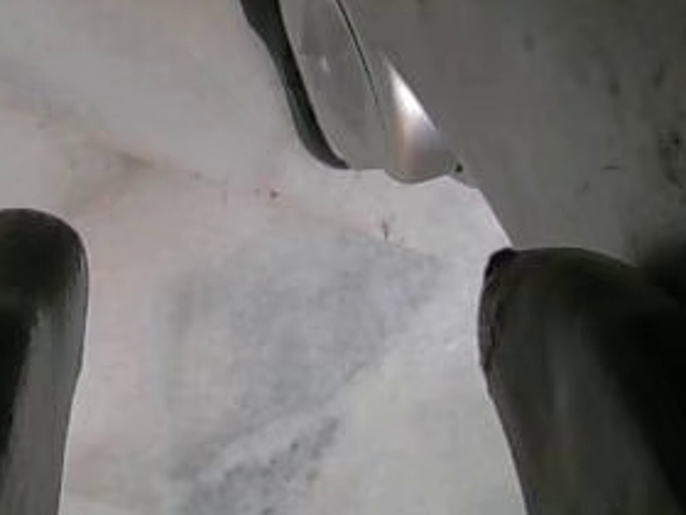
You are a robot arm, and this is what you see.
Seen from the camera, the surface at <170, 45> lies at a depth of 22.9 inches.
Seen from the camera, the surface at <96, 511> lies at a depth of 27.2 inches.
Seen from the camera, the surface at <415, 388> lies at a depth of 26.9 inches.
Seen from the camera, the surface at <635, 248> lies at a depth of 4.5 inches.
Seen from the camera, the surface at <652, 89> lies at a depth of 4.3 inches.
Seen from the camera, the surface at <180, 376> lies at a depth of 26.1 inches.
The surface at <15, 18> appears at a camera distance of 22.2 inches.
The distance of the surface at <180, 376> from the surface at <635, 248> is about 22.5 inches.
